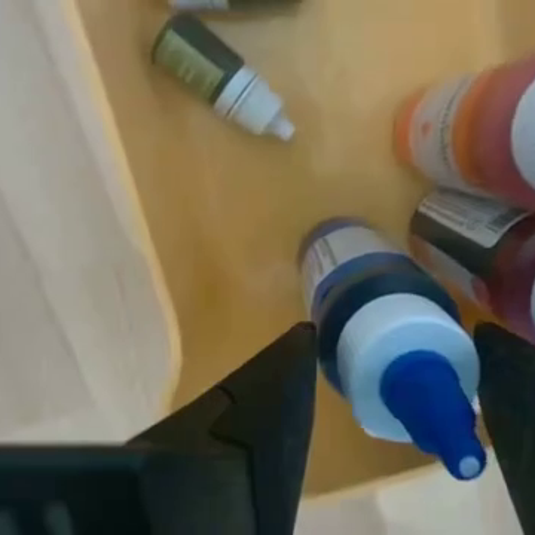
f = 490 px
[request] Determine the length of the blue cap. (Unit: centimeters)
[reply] 2.3
